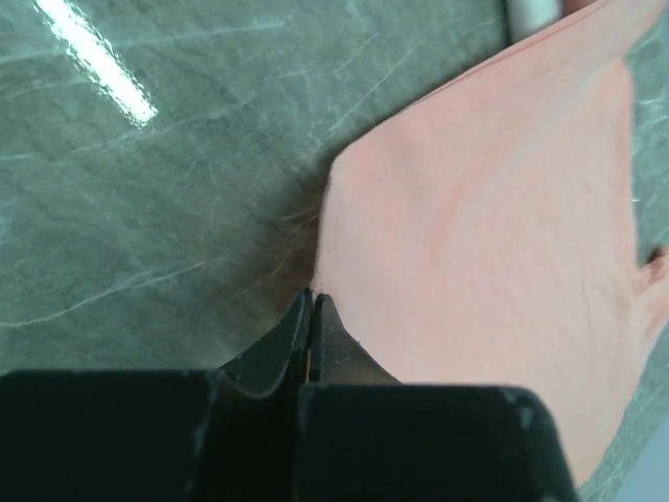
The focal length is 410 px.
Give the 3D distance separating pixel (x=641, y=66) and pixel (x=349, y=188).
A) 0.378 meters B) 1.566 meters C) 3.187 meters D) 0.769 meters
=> A
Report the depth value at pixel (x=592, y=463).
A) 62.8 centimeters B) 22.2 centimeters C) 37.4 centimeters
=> A
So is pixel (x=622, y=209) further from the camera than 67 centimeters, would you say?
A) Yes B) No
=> B
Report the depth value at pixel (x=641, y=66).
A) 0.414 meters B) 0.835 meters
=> A
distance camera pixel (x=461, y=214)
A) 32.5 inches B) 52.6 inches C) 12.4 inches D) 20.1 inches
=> C
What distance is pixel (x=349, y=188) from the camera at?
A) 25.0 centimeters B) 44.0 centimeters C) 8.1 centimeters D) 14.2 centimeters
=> A
